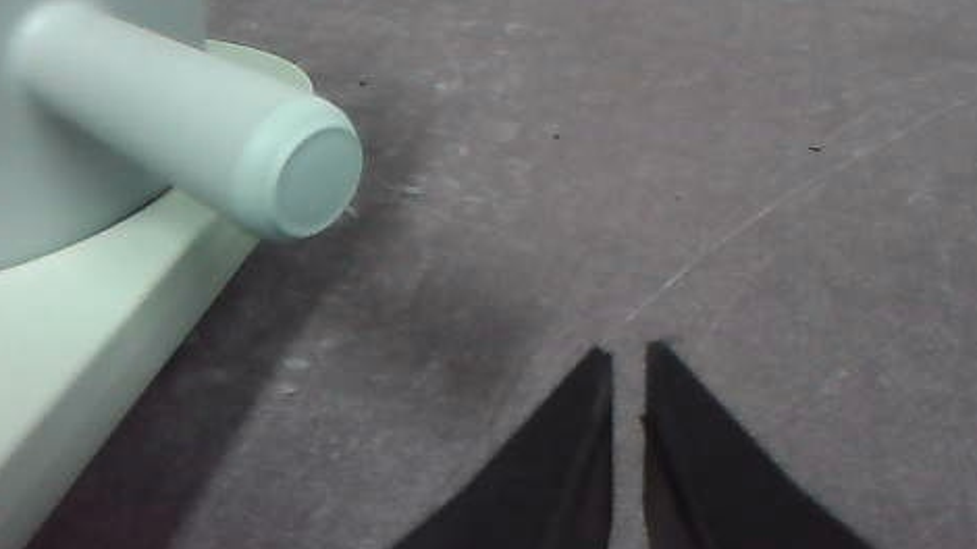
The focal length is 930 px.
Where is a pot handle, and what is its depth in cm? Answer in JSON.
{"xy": [269, 154], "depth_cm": 18.8}
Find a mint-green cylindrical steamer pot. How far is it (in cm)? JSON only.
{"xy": [94, 102], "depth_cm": 21.0}
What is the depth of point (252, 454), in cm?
26.7
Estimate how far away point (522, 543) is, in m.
0.077
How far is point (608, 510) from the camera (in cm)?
11.1
